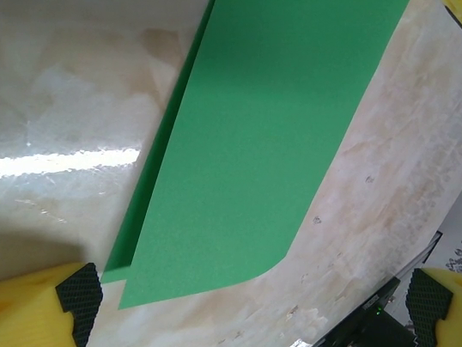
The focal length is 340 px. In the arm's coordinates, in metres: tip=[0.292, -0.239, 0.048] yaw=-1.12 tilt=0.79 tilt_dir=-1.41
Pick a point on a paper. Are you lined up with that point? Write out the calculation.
Paper: at (273, 122)
Spot straight below the gripper: (183, 215)
Offset right in the picture ≈ 0.041 m
Offset up in the picture ≈ 0.020 m
Picture right, in the arm's axes = (cos(yaw), sin(yaw)) = (cos(-1.12), sin(-1.12)) = (0.436, -0.900)
Picture up, in the arm's axes = (-sin(yaw), cos(yaw)) = (0.900, 0.436)
Move = offset right · picture right + offset up · picture up = 0.041 · (0.436, -0.900) + 0.020 · (0.900, 0.436) = (0.036, -0.028) m
New position = tip + move = (0.292, -0.239) + (0.036, -0.028) = (0.328, -0.267) m
Length of the move = √(0.036² + (-0.028)²) = 0.046 m
Lined up (within 0.02 m)? 0.046 ≥ 0.02, so no
